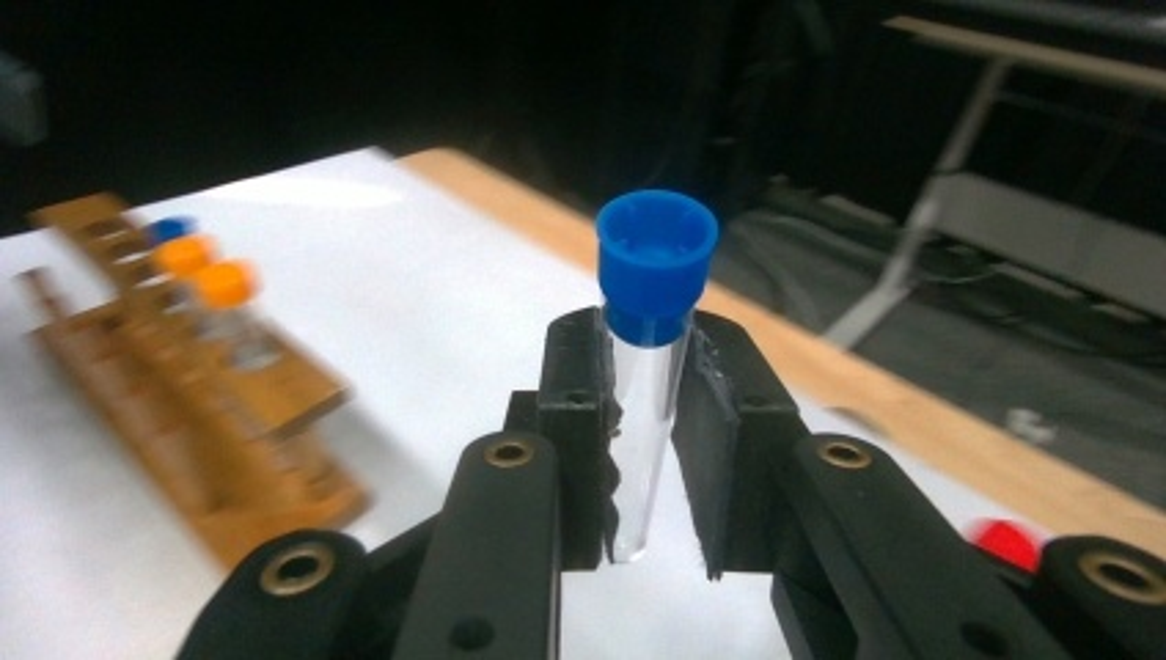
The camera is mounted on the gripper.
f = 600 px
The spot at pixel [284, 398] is 3 inches above the table.
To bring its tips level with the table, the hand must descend 8 inches.
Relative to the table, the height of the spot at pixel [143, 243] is 3 inches.
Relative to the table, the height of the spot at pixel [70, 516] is 0 inches.
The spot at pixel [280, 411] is 3 inches above the table.
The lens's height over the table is 11 inches.
